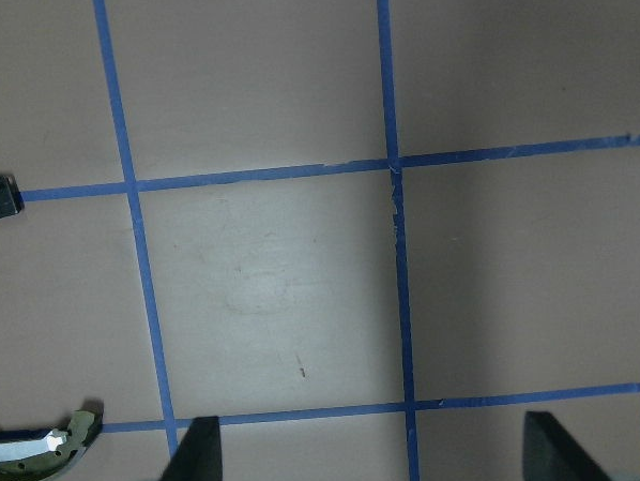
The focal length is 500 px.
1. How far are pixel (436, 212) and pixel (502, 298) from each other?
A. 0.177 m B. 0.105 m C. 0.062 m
B
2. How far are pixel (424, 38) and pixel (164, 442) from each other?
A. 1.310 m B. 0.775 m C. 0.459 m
C
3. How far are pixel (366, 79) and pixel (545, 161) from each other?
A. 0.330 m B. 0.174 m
B
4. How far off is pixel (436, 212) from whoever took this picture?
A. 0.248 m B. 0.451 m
B
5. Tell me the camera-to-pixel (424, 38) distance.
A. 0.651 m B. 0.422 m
B
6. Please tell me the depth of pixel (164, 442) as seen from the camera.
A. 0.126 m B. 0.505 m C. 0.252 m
B
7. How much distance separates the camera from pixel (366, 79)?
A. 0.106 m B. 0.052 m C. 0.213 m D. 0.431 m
D
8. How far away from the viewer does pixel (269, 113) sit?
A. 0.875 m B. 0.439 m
B
